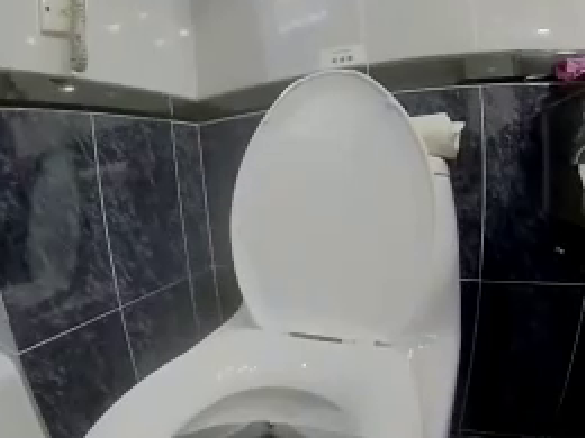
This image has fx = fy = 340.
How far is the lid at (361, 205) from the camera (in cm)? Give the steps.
Actual span ≈ 33.3 cm
Opposite edges: (232, 205), (433, 205)
Span in pixels = 433 - 232 = 201 px
Depth = focal length × actual span / span in pixels = 340 × 33.3 / 201 = 56.3 cm
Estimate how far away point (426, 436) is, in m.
0.315
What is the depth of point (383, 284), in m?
0.495
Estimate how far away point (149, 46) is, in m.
0.698
